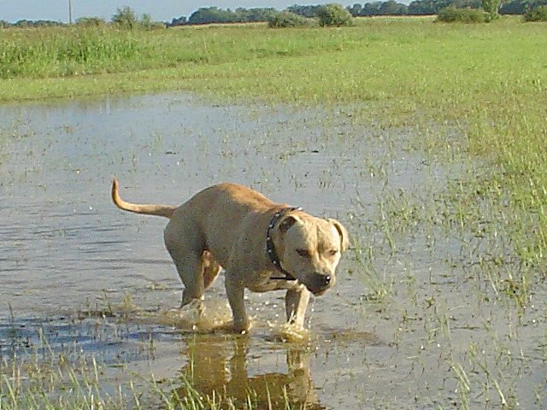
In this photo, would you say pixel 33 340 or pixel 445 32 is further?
pixel 445 32

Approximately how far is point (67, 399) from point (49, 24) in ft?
122

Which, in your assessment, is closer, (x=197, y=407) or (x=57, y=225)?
(x=197, y=407)

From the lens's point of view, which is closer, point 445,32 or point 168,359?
point 168,359

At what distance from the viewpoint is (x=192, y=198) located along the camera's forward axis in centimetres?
756

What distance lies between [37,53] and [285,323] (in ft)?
83.6

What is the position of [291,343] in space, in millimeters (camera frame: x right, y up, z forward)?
(111, -837, 6664)

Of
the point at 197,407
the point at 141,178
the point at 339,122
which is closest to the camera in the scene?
the point at 197,407

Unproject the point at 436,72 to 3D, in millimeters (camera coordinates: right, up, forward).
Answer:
(3976, 3246, 27000)

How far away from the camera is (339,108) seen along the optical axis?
19.8 meters

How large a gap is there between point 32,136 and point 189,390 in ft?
44.1

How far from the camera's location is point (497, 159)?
12.4 m

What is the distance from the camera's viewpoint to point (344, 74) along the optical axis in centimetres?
2767

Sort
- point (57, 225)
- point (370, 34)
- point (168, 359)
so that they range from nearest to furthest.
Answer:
point (168, 359)
point (57, 225)
point (370, 34)

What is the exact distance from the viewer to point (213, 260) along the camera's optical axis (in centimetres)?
775

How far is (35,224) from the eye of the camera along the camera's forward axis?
420 inches

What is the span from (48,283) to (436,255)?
297 centimetres

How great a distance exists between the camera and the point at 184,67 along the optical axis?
33.1 metres

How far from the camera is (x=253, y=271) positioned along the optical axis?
6.62 meters

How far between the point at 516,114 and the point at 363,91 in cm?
674

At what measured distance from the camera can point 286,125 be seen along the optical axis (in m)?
17.6

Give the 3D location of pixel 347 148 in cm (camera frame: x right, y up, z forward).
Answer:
(98, 75, 1462)

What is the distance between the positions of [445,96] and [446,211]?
36.2 feet
